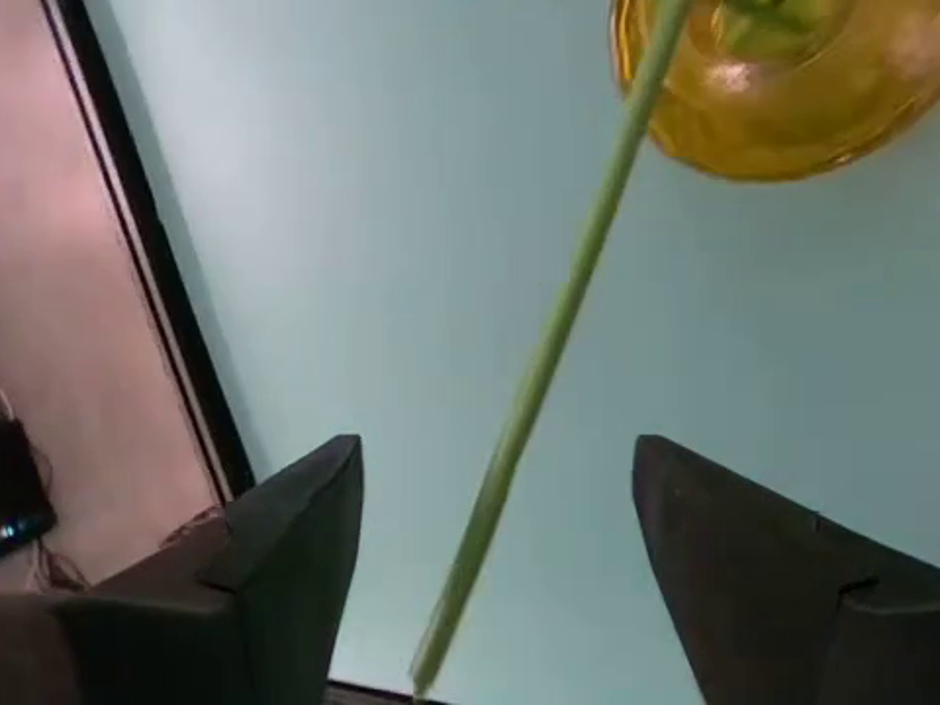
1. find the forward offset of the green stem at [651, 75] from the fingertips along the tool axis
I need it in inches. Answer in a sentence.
For the fingertips to be even with the green stem at [651, 75], the arm must advance 1.0 in.
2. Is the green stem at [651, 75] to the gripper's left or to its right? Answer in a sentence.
Horizontally, the green stem at [651, 75] is offset from the gripper to the right.
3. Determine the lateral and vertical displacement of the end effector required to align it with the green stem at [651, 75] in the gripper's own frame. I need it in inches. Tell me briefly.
The gripper should go 1.0 in right and 2.5 in up.
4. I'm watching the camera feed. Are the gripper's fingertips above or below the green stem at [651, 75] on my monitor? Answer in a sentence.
In the picture, the gripper's fingertips are below the green stem at [651, 75].
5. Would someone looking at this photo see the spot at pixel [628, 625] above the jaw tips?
No.
